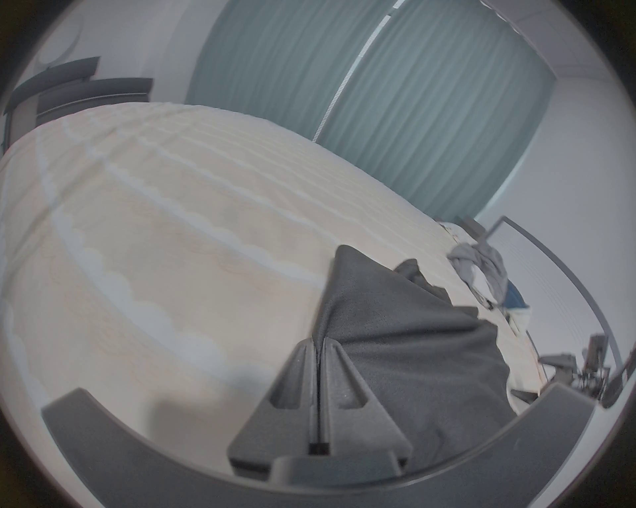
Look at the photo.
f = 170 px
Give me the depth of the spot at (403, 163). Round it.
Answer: roughly 125cm
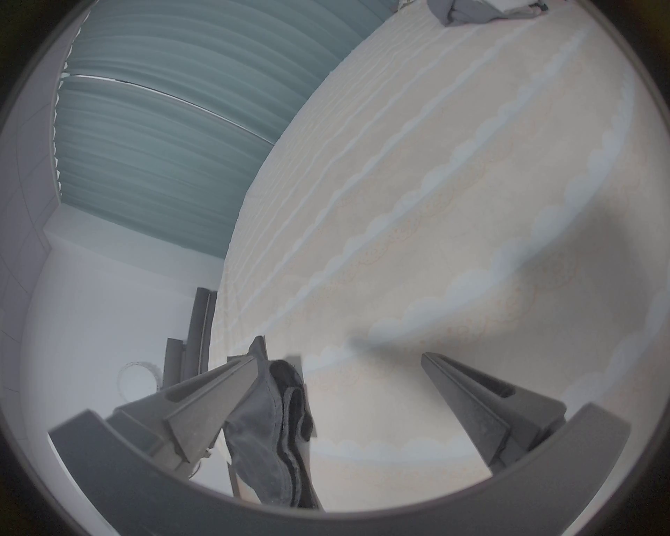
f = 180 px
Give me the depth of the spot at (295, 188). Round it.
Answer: roughly 31cm
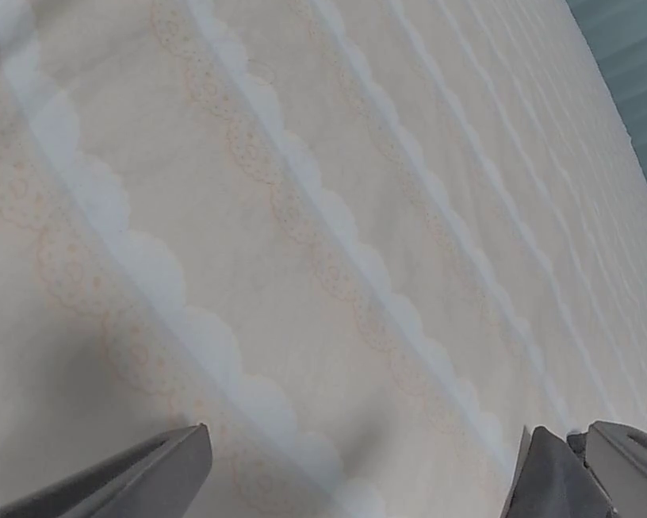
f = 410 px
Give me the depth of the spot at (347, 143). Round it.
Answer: roughly 19cm
